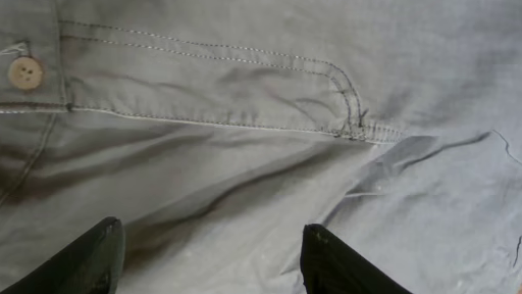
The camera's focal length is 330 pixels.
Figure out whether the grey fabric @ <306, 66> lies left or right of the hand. right
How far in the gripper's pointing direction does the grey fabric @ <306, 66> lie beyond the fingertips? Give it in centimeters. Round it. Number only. 13
